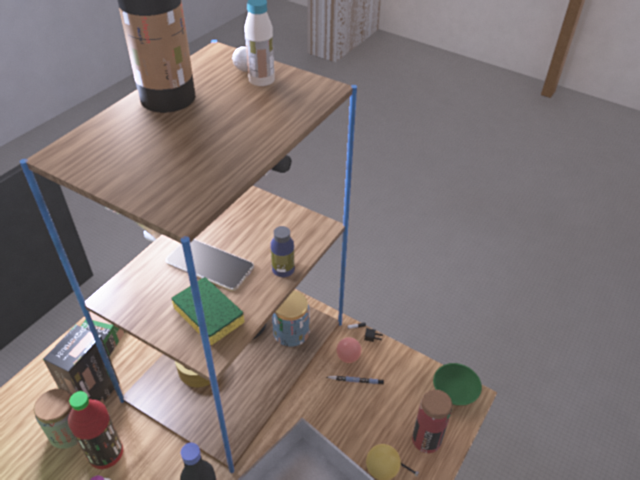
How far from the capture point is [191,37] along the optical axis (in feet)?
13.881

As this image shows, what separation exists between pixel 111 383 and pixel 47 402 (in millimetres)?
153

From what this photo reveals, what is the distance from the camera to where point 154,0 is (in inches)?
32.26

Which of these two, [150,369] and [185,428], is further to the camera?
[150,369]

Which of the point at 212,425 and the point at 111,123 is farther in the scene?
the point at 212,425

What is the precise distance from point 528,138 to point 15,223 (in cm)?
268.0

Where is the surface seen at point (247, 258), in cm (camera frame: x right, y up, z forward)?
(-13.8, -3.5, 115.4)

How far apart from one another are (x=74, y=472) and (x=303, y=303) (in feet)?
1.860

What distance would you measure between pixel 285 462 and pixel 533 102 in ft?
10.398

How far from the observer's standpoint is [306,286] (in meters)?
2.653

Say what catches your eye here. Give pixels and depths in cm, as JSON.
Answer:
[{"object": "jar", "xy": [431, 421], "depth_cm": 113.4}, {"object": "bowl", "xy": [458, 383], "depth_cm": 133.8}]

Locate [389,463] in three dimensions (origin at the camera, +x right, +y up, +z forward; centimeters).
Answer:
(13.2, -42.3, 114.6)

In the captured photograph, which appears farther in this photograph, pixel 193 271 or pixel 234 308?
pixel 234 308

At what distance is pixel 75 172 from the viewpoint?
83.3cm

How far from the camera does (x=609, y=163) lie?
3.312m

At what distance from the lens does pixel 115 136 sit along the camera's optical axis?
2.933 feet

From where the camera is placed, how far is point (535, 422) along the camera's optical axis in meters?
2.204

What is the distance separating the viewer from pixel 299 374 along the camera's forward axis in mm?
1339
